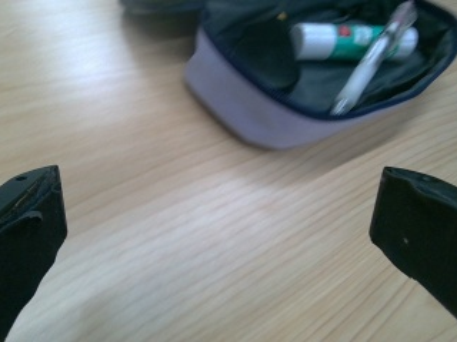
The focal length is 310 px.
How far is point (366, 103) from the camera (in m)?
0.205
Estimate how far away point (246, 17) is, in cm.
23.4
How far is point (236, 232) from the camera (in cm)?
15.7
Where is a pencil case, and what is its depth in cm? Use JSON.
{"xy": [266, 91], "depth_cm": 16.1}
